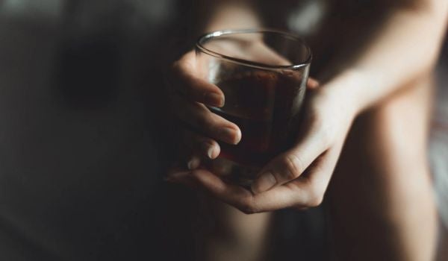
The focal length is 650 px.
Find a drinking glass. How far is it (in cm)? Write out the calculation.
Pixel: (255, 93)
Opposite edges: (249, 184), (257, 29)
Span in the image = sqrt((257 - 249)**2 + (184 - 29)**2) = 155 px
Physical span ~ 10.6 cm
Depth = focal length * physical span / span in the image = 650 * 10.6 / 155 = 44.5 cm
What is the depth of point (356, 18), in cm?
62.9
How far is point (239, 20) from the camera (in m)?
0.622
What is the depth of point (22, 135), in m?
0.539
